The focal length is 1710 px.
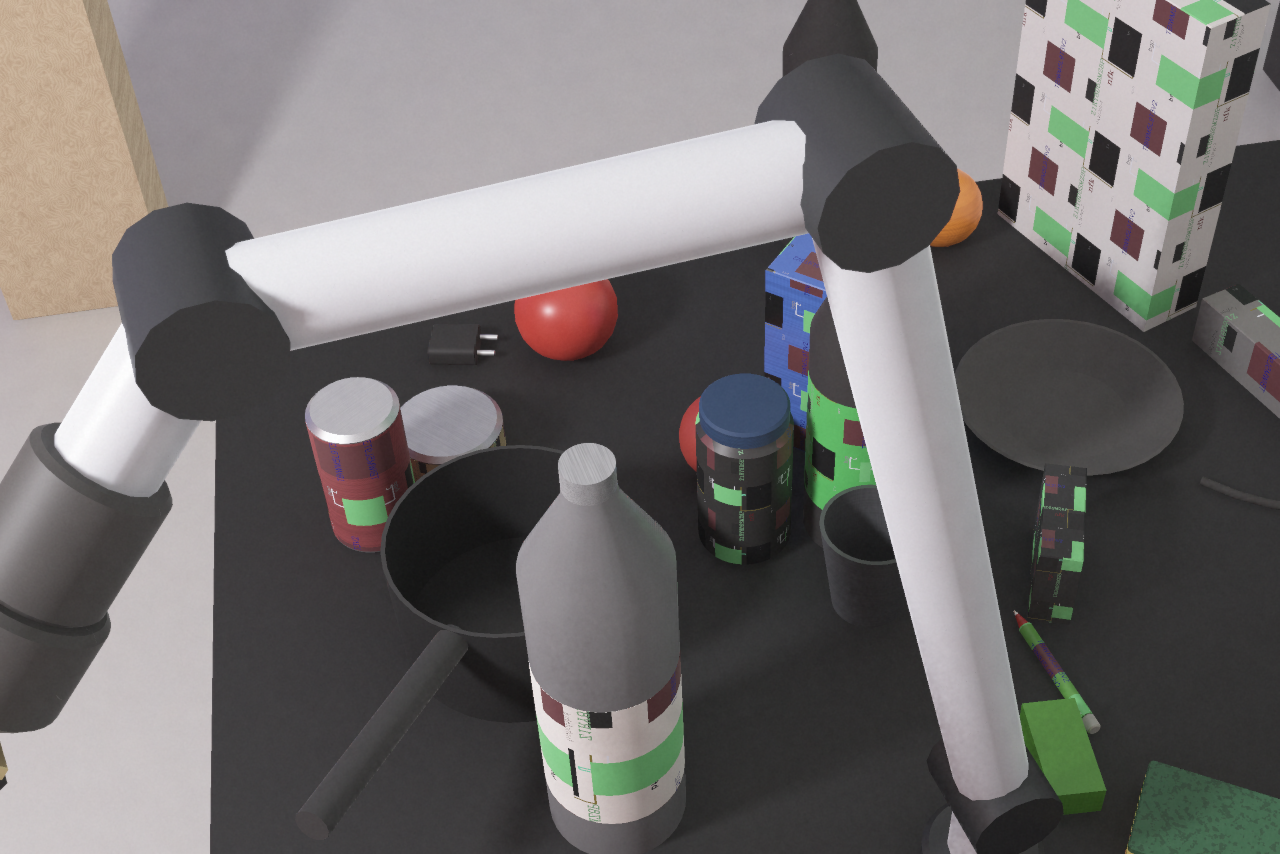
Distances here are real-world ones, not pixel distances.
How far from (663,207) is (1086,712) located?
2.115ft

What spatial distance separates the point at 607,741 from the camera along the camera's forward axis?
38.65 inches

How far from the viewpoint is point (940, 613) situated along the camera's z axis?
81.3 centimetres

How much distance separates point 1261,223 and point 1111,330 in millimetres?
230

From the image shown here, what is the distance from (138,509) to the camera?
2.075 feet

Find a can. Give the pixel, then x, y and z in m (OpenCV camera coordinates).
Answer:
(450,425), at (-0.144, -0.001, 1.301)

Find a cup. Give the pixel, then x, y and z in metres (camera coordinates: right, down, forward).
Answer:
[862,539], at (0.156, 0.079, 1.204)

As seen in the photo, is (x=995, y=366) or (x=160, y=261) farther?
(x=995, y=366)

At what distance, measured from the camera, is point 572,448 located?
0.891m

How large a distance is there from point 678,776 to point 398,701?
0.582ft

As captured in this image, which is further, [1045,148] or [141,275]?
[1045,148]

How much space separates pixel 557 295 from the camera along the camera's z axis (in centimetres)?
134.5

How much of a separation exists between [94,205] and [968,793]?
177.2cm

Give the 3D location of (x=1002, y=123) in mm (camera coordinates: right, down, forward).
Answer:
(578, -484, 2730)

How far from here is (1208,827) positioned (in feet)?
3.396

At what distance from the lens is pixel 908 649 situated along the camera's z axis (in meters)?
1.177

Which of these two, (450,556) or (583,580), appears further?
(450,556)

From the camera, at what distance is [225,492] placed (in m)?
1.309

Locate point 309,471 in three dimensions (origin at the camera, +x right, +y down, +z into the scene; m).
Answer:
(-0.255, 0.034, 1.321)
